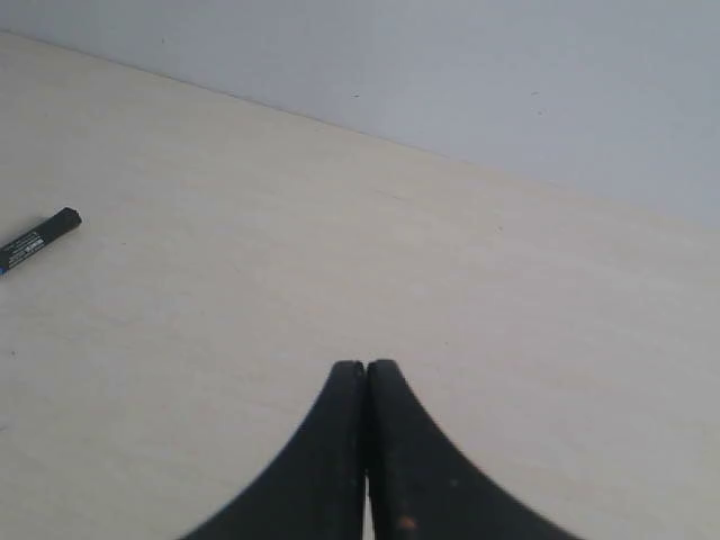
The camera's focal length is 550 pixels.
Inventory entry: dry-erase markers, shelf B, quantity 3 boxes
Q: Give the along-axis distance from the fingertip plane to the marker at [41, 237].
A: about 25.5 centimetres
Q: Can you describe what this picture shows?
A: A mostly empty, pale wooden-looking surface with a dark, marker-like stick at the left edge and dark gripper fingers at the bottom.
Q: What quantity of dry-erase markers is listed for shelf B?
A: 3 boxes
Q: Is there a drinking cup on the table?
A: No, there isn't.
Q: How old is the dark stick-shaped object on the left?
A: I can't tell its age from the photo.
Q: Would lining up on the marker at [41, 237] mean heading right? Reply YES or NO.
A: NO
